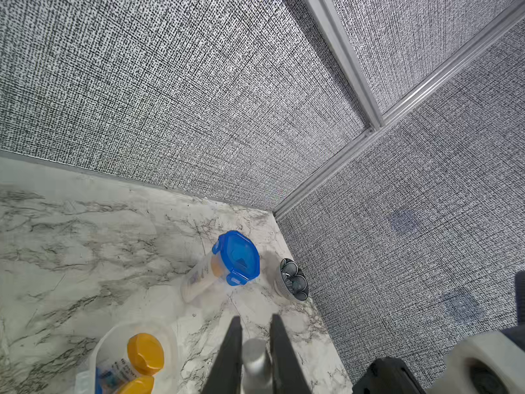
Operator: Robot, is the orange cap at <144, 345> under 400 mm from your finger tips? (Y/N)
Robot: Y
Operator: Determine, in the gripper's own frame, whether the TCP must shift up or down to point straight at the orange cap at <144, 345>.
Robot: down
